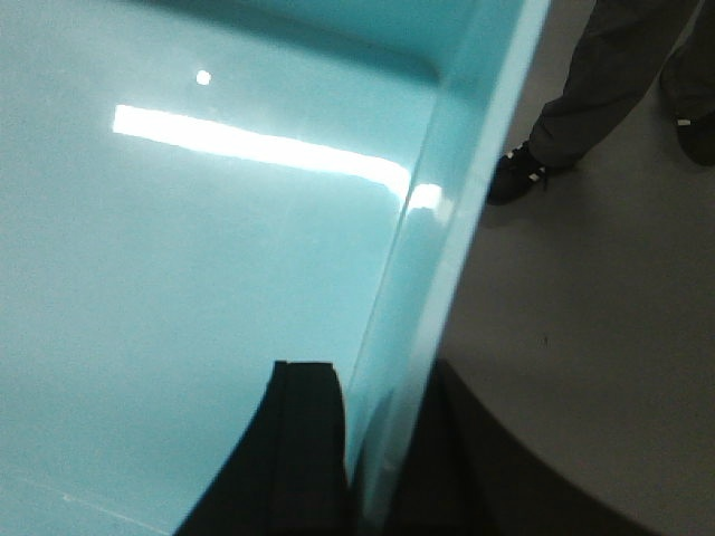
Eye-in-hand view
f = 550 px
Q1. what is distance of point (332, 286) to the camera
1: 0.422 m
2: 0.187 m
3: 0.281 m
A1. 2

Q2. how far away is point (296, 290) from the camera in this shot
1: 0.109 m
2: 0.187 m
3: 0.064 m
A2. 2

Q3. Find the real distance, not the image one, between point (332, 286) and point (302, 383).
1: 0.024 m
2: 0.086 m
3: 0.045 m
4: 0.163 m
A3. 2

Q4. Which is farther out, point (418, 400) or point (51, 176)?
1: point (51, 176)
2: point (418, 400)
A4. 1

Q5. Determine whether point (302, 383) or point (315, 140) is closer to the camera.
1: point (302, 383)
2: point (315, 140)
A5. 1

Q6. Judge whether point (560, 388) lies more than 2 m away from the camera.
1: Yes
2: No
A6. 2

Q7. What distance separates point (51, 176) from point (560, 388)?
1: 0.551 m
2: 1.164 m
3: 0.261 m
A7. 2

Q8. how far between point (296, 290) and point (315, 140)
1: 0.025 m
2: 0.052 m
3: 0.012 m
4: 0.109 m
A8. 2

